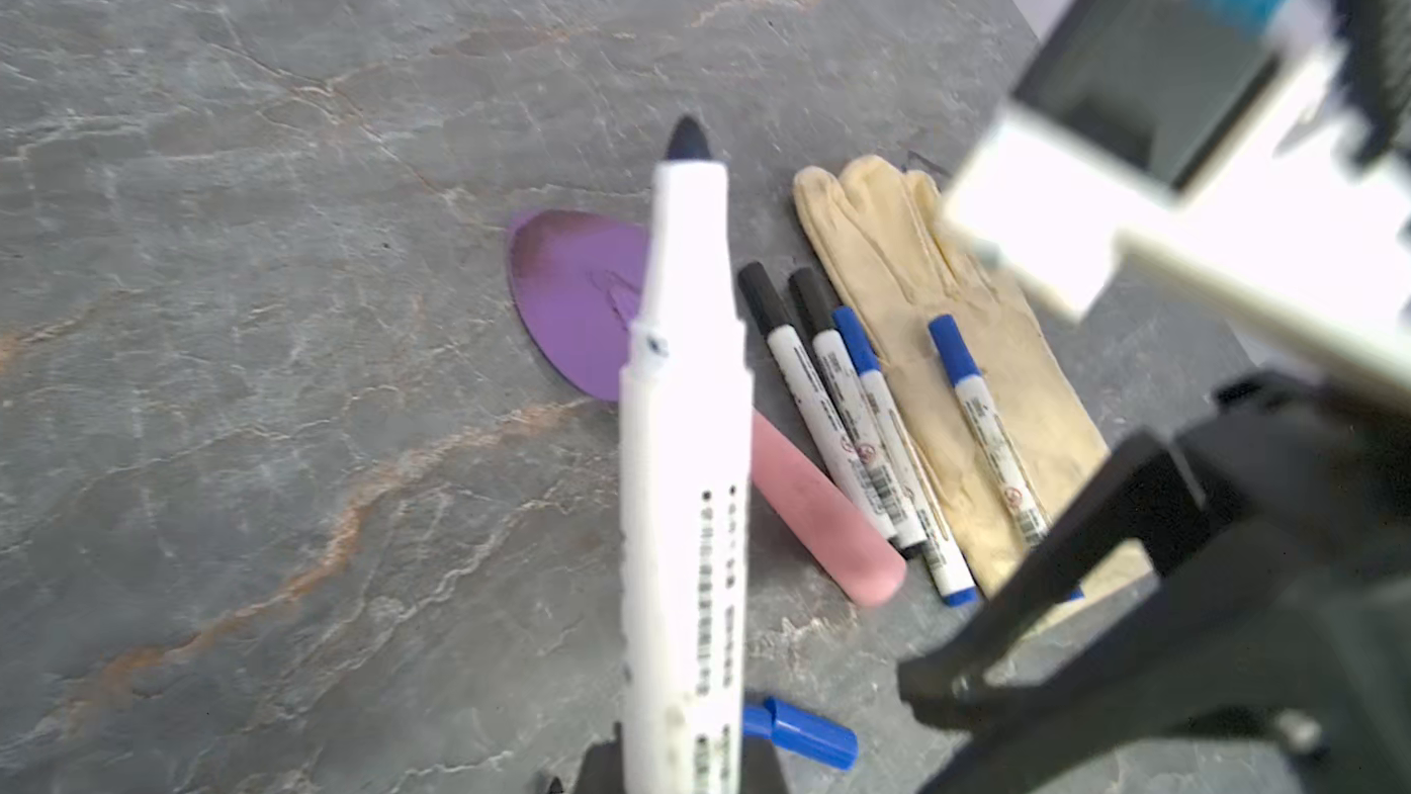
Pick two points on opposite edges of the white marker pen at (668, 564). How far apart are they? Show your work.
Actual size ~ 1.3 cm
Opposite edges: (623, 564), (748, 565)
Size in pixels = sqrt((748 - 623)**2 + (565 - 564)**2) = 125 px
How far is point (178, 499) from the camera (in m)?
0.21
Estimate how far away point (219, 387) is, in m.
0.22
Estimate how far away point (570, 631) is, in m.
0.23
